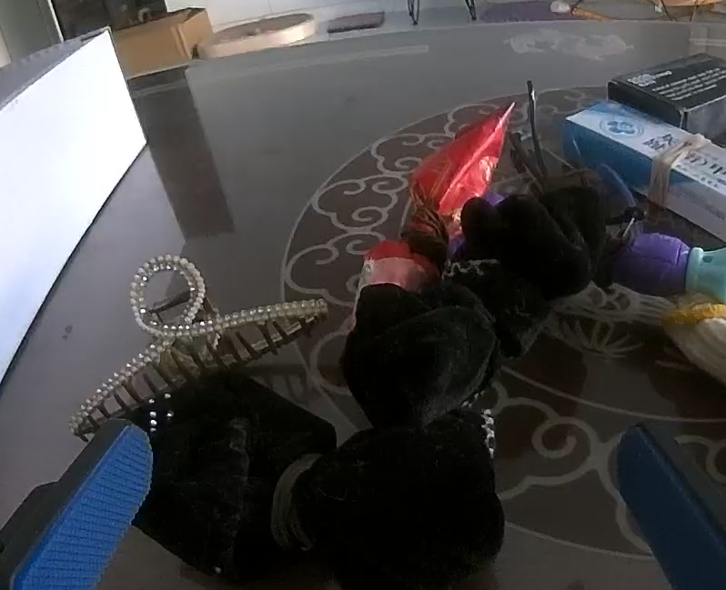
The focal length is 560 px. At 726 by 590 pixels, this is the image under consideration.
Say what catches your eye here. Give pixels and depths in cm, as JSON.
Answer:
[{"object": "black velvet bow", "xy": [330, 490], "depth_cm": 14.0}]

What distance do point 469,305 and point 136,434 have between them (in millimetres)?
102

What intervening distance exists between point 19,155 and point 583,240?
284mm

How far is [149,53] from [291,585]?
3035 millimetres

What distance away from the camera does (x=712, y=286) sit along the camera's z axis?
17.3 cm

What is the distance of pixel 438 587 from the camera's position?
0.130 metres

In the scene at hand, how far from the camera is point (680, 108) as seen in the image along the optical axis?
0.864 feet

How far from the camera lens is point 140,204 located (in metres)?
0.358

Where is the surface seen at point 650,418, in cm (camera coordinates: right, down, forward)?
(9.8, 4.4, 17.2)

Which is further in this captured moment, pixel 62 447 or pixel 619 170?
pixel 619 170

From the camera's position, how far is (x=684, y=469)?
82mm

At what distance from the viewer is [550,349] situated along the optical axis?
0.673 ft

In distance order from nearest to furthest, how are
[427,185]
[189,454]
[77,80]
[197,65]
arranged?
[189,454] → [427,185] → [77,80] → [197,65]

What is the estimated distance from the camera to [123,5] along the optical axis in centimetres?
287.2

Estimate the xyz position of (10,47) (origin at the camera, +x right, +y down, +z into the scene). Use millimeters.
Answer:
(-2622, -1777, 3255)

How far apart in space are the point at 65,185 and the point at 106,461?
0.277m

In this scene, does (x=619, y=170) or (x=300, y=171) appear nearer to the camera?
(x=619, y=170)

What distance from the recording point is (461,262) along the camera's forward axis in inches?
7.29
